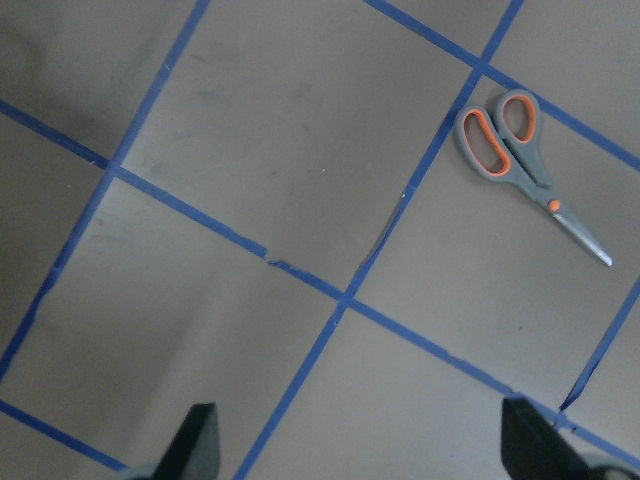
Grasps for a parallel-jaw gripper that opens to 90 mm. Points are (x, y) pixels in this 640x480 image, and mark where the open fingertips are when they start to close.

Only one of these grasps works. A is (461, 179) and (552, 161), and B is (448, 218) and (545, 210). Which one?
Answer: A

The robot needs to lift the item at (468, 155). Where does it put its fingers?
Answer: [[451, 157], [544, 134]]

